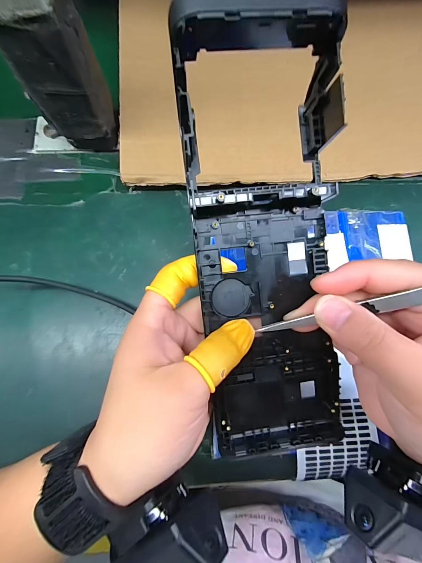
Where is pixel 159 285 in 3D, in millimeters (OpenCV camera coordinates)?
(-28, 2, 152)

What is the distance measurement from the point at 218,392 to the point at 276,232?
0.10m

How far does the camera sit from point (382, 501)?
13.8 centimetres

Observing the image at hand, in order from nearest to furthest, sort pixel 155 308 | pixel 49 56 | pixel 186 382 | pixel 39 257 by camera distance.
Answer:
1. pixel 186 382
2. pixel 155 308
3. pixel 49 56
4. pixel 39 257

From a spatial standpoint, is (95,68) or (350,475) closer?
(350,475)

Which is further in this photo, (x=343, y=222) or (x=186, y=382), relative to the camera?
(x=343, y=222)

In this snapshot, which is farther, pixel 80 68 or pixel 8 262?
pixel 8 262

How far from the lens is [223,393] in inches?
6.13

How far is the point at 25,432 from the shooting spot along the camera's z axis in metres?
0.26

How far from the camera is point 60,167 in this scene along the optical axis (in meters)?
0.29

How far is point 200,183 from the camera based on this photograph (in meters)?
0.26

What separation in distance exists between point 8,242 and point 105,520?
0.24 meters

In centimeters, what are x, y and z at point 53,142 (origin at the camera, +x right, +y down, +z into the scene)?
(-15.8, -14.0, 28.9)

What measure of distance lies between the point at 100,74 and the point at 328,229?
241mm

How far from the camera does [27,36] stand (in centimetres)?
17.9

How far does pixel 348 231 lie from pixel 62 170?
0.29m

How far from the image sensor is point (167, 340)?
141 mm

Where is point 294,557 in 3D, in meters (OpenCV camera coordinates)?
(0.060, 0.194, 0.193)

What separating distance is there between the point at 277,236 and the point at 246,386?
0.289ft

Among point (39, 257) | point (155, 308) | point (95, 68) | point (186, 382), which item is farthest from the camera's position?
point (39, 257)

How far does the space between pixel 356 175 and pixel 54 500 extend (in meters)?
0.33

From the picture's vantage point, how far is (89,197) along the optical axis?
27.7 centimetres

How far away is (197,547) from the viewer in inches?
5.23
